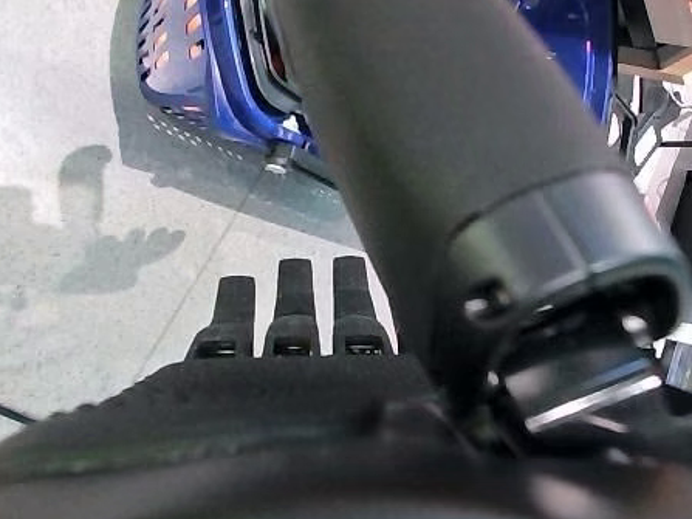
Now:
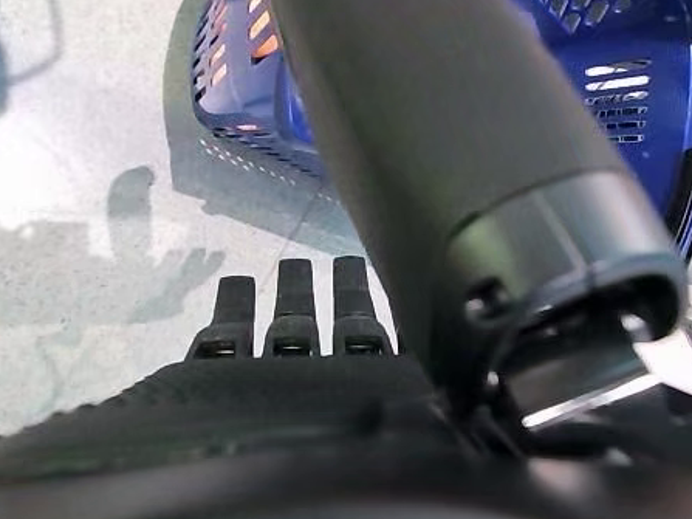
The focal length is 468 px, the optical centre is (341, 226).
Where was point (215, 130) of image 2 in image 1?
[163, 108]
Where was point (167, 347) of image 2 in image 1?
[121, 312]
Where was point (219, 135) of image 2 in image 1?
[166, 112]
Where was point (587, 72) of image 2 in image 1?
hidden
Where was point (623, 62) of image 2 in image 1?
hidden
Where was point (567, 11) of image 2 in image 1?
hidden
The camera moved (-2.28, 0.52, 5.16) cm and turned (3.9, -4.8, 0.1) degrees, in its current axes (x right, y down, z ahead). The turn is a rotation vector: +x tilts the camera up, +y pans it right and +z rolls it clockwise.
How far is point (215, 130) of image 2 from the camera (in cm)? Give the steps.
Match in image 1: (163, 108)
Lens distortion: small
Without the rotation = (163, 108) rotated by (-3.9, 4.8, -0.1) degrees = (209, 144)
Disparity in y = 144 - 130 = 14 px
Pixels from centre = 144 - 226 = -82 px
Depth = (focal length * move down - pixels from centre * move ahead) / disparity = (468 * 0.52 - (-82) * 5.16) / 14 = (243.36 - (-423.12)) / 14 = 666.48 / 14 = 47.6 cm
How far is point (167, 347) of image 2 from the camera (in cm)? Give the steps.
Match in image 1: (121, 312)
Lens distortion: small
Without the rotation = (121, 312) rotated by (-3.9, 4.8, -0.1) degrees = (165, 342)
Disparity in y = 342 - 347 = -5 px, too small to triangulate
Depth by eye ≈ 48.3 cm
